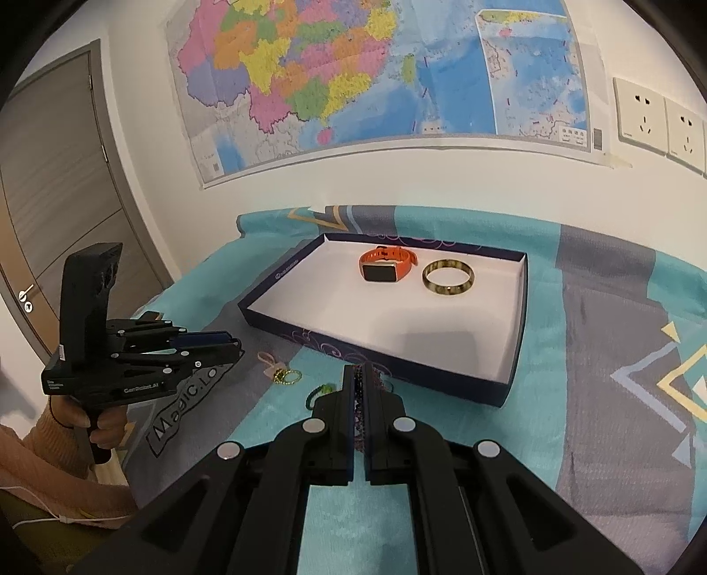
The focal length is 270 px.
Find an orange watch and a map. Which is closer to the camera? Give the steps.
Orange watch: pixel (386, 270), depth ≈ 31.5 cm
Map: pixel (273, 78), depth ≈ 35.5 cm
Comparison: 31.5 < 35.5
Answer: orange watch
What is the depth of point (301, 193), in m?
0.510
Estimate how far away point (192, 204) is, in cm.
78.1
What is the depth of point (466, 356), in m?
0.220
